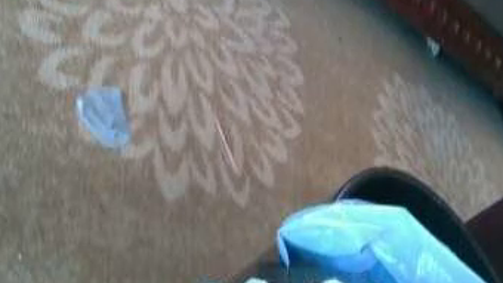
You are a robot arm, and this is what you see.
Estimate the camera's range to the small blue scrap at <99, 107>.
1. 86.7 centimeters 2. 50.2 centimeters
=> 2
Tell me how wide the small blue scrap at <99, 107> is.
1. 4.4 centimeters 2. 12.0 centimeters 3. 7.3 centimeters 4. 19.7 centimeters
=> 1
